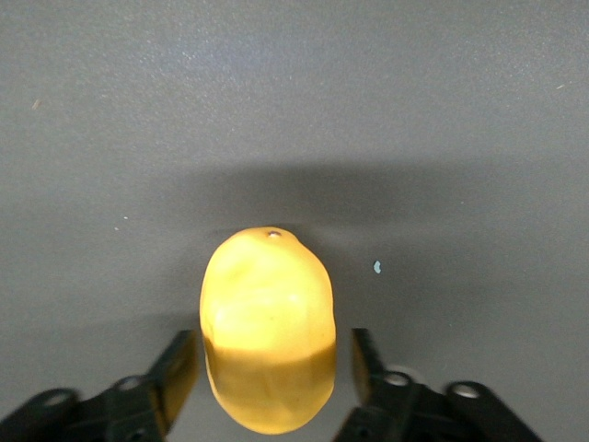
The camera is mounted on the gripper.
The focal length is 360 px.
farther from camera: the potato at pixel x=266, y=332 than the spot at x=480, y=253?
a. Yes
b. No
b
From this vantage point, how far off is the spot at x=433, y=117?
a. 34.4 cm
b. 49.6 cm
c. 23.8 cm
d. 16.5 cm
d
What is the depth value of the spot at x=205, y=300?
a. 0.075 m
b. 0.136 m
b
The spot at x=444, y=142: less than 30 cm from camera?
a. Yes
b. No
a
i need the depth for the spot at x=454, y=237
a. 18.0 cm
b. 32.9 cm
a
